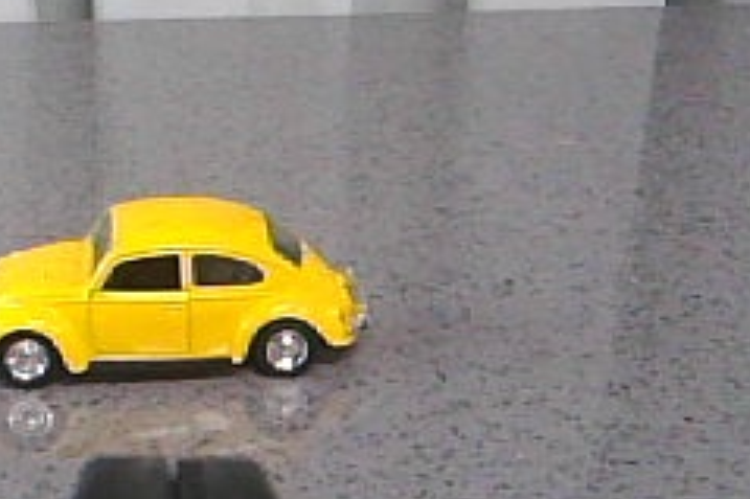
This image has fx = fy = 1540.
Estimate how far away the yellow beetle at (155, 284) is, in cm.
43.3
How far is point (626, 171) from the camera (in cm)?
55.1
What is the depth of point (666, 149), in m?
0.57
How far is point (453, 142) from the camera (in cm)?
58.2
